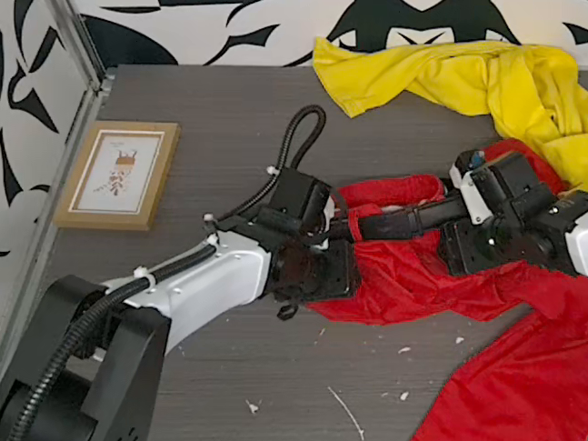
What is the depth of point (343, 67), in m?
1.214
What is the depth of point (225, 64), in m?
1.242
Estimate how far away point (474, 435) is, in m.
0.838
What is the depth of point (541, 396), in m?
0.861
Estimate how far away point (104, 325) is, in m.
0.501
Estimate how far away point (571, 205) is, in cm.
69.7
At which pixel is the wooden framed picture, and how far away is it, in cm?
(118, 178), 106.6 cm
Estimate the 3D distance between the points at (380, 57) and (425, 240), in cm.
42.2
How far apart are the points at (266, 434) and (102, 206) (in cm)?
42.8
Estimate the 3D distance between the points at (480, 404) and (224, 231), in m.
0.411
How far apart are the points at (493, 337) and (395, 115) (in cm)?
41.3
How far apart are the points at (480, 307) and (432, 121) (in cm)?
36.6
